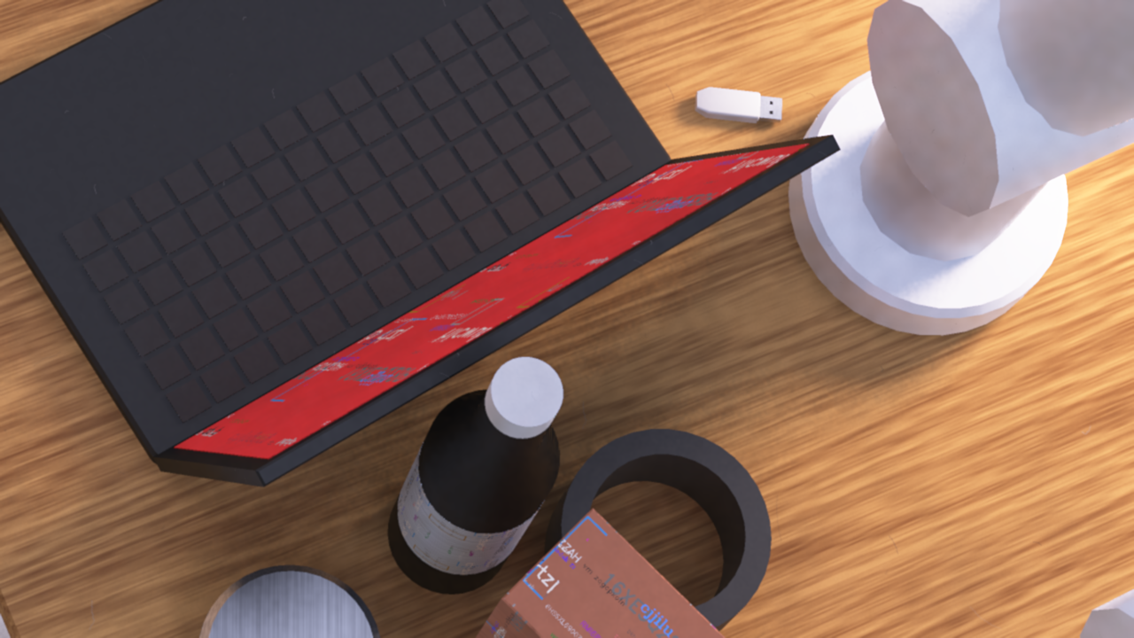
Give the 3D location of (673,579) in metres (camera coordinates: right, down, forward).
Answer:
(0.052, 0.126, 1.486)

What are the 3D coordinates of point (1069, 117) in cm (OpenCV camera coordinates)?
(21.7, -8.7, 132.4)

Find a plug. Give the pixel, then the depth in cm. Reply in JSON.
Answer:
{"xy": [738, 105], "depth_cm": 156.4}

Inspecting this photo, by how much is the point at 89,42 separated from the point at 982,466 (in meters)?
0.491

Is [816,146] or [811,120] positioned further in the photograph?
[811,120]

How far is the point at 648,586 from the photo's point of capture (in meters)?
1.271

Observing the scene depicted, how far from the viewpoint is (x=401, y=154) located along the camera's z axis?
4.981 feet

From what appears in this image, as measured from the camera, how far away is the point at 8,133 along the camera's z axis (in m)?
1.487

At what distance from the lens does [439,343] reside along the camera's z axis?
4.430ft

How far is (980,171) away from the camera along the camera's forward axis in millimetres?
1358

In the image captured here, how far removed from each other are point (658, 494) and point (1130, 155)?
320 millimetres

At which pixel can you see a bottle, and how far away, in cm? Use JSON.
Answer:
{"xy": [478, 480], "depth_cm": 131.5}

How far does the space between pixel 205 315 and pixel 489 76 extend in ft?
0.631

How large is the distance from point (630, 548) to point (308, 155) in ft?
1.087

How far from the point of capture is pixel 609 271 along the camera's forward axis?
4.368ft

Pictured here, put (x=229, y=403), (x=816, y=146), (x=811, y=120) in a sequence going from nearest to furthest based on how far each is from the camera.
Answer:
1. (x=816, y=146)
2. (x=229, y=403)
3. (x=811, y=120)

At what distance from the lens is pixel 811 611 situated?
1493mm

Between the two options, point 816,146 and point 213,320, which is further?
point 213,320

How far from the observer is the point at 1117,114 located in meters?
1.306
